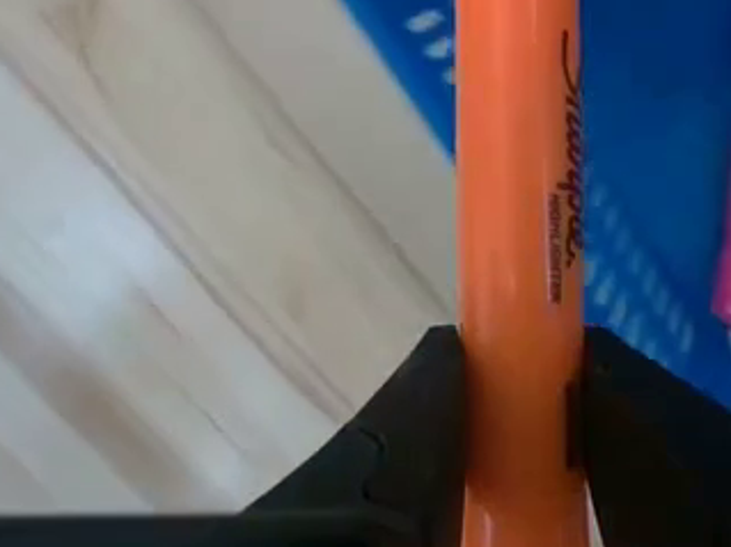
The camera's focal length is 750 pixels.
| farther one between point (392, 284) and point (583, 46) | point (392, 284) |
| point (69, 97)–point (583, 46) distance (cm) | 17.2 |
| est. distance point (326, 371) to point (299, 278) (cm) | 3.9 |
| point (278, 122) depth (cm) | 23.6 |
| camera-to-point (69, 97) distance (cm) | 26.0 |
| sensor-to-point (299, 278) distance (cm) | 26.2 |
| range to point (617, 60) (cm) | 18.8 |
